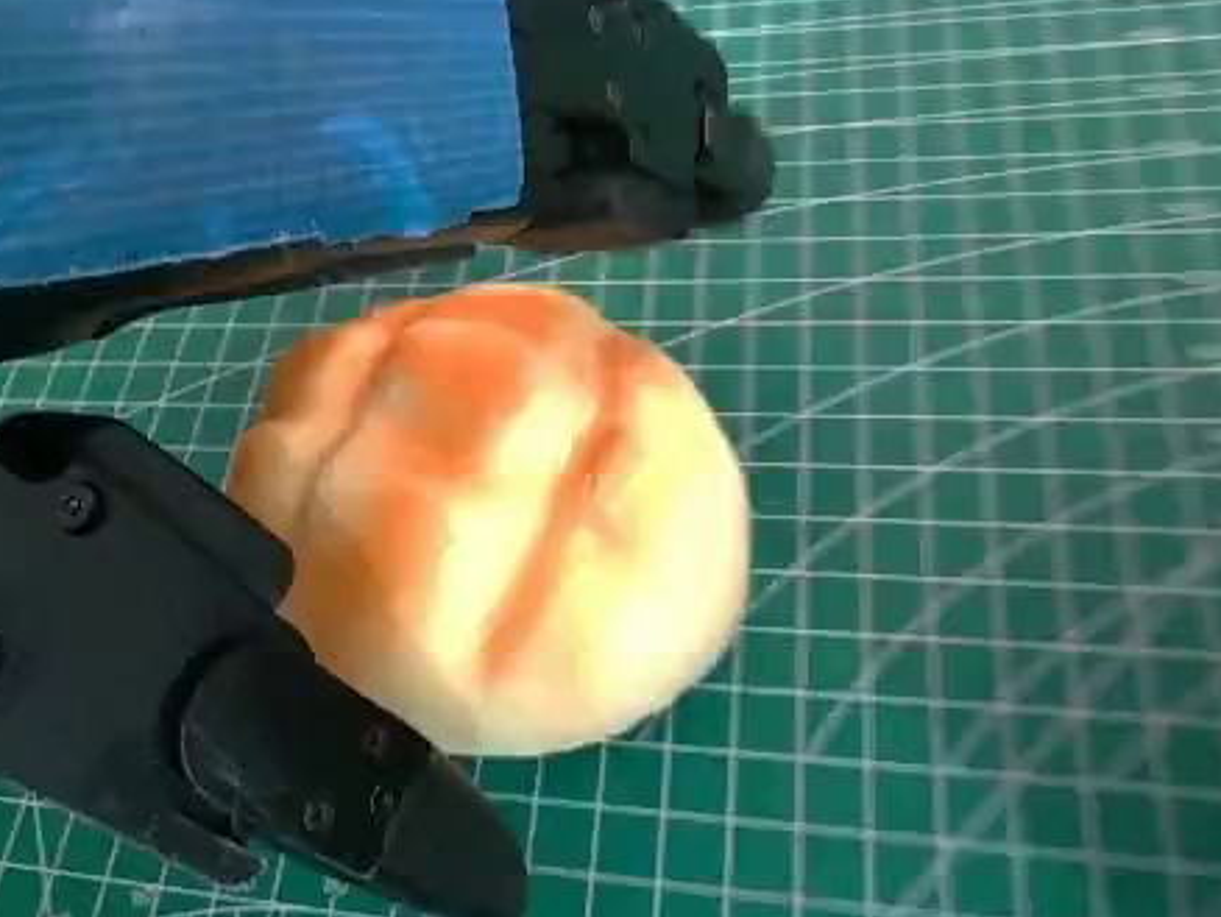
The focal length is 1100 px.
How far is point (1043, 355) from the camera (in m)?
0.186
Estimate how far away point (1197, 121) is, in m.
0.204
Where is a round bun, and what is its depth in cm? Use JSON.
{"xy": [492, 519], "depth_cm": 14.2}
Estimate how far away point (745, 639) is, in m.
0.171
